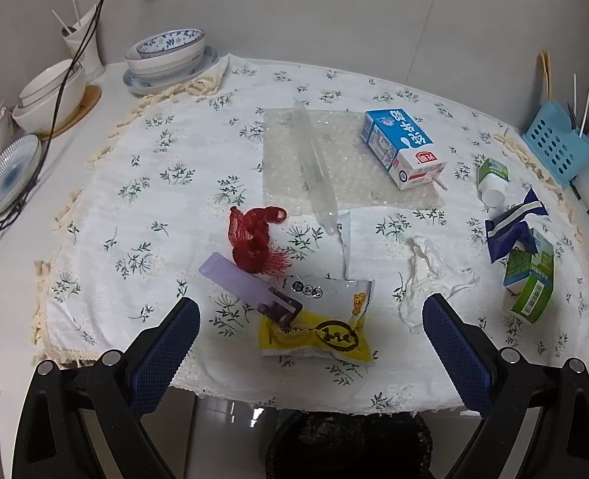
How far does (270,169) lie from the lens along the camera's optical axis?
326 millimetres

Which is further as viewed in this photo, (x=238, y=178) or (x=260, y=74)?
(x=260, y=74)

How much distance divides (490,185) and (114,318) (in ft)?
1.570

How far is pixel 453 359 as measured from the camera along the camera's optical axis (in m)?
0.077

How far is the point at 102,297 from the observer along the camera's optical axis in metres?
0.230

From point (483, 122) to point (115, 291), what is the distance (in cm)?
68.6

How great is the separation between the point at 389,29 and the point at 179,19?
0.423 m

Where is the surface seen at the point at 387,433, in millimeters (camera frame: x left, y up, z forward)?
(-186, -409, 450)

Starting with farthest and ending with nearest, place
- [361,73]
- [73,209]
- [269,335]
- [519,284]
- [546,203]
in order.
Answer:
1. [361,73]
2. [546,203]
3. [73,209]
4. [519,284]
5. [269,335]

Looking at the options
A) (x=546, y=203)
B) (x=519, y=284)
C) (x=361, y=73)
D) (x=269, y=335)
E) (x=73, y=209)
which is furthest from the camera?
(x=361, y=73)

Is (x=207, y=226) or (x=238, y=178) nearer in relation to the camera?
(x=207, y=226)

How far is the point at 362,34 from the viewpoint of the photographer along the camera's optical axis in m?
0.400

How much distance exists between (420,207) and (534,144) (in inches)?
15.94

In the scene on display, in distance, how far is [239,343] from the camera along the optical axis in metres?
0.227

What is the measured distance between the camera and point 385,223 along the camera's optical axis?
0.298 metres

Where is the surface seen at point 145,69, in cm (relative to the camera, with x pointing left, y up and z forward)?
(25.3, 27.5, 34.5)

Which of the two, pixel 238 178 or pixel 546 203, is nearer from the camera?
pixel 238 178

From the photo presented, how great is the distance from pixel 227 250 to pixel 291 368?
129 millimetres

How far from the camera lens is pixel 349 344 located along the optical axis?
21.6 cm

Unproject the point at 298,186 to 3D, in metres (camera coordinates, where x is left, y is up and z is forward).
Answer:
(-0.005, 0.061, 0.316)

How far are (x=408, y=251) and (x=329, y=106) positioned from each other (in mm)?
271

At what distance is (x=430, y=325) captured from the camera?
101 mm

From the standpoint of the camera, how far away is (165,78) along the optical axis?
0.373 metres
